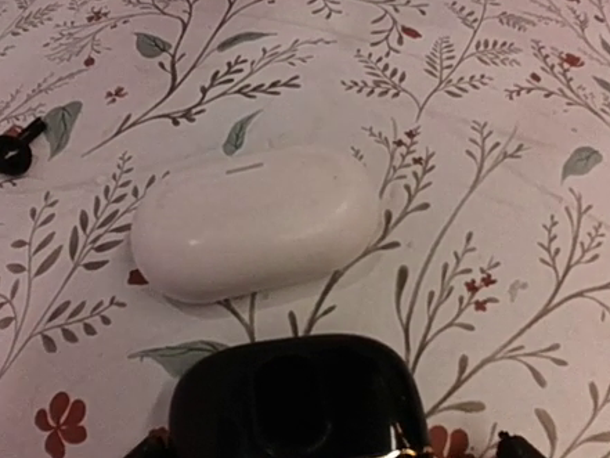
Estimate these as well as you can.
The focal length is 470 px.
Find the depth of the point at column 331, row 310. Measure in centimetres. 12.2 centimetres
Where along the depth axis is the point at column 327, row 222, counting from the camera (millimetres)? 114 millimetres
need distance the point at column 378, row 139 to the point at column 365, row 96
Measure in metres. 0.024 metres
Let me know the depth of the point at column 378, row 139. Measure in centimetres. 15.9 centimetres
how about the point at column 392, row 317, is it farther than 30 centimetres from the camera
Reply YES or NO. NO
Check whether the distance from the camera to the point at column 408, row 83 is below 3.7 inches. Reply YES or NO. NO
